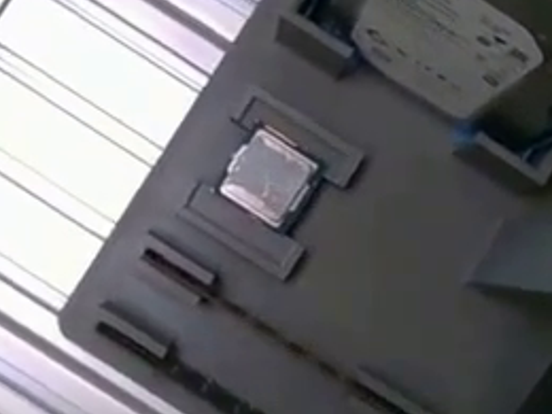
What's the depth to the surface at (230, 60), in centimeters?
I'd estimate 37.1 centimeters.
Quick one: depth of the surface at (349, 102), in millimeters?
Roughly 370 millimeters from the viewpoint.
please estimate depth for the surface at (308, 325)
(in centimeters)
About 36.4 centimeters.
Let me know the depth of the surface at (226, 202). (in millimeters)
Roughly 357 millimeters.
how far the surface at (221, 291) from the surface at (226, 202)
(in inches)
That's roughly 1.5 inches.
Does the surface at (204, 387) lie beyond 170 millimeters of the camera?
Yep
